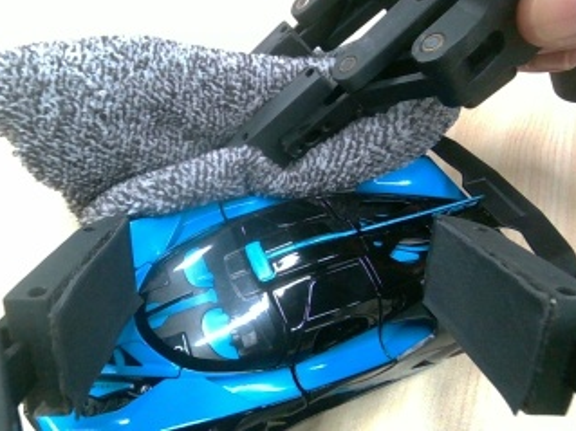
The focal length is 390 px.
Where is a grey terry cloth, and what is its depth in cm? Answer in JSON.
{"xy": [116, 110], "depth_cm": 10.6}
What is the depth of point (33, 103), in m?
0.10
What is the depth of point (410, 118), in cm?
11.0
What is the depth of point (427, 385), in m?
0.12
